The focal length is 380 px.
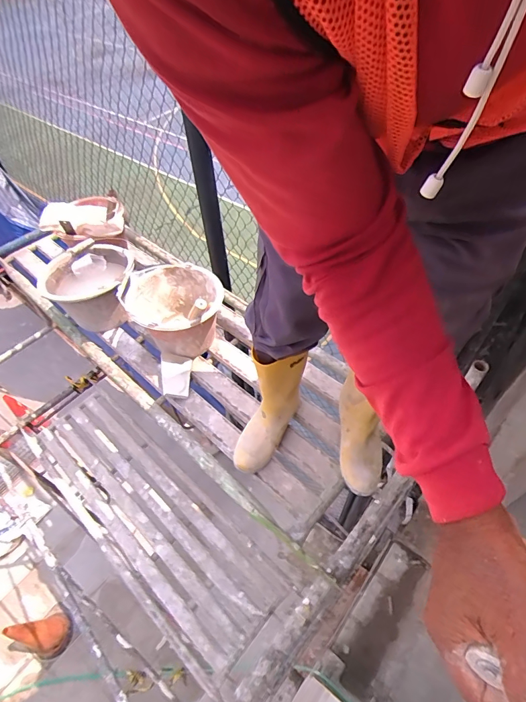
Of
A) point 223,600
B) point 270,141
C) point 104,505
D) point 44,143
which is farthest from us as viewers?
point 44,143

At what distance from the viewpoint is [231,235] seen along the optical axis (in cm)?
170.3

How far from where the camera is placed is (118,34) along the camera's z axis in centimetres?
148.1

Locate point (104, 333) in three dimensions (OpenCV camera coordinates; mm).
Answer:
(-526, -59, 1271)

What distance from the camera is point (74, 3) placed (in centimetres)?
155.5

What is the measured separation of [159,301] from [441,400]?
1.08m

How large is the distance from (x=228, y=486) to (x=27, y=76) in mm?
2456

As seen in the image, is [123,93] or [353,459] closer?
[353,459]

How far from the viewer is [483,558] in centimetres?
24.9

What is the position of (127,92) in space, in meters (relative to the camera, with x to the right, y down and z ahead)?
(-0.550, -1.044, 1.551)

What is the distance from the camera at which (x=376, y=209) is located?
0.969 feet

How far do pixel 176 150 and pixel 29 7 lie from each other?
4.174 feet

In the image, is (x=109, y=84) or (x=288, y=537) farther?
(x=109, y=84)

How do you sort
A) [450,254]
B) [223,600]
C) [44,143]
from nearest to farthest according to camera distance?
[450,254] → [223,600] → [44,143]

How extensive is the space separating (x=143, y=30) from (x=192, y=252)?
1.84 meters

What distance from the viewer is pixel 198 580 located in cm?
156.8

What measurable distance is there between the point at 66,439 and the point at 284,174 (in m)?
2.20

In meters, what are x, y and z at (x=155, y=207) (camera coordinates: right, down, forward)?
(-0.543, -0.723, 1.933)

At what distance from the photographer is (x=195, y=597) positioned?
1528 mm

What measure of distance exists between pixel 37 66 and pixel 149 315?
5.856 feet

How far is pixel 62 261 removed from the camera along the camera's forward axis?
50.67 inches

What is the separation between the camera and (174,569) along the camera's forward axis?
5.361 ft

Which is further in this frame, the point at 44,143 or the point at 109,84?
the point at 44,143
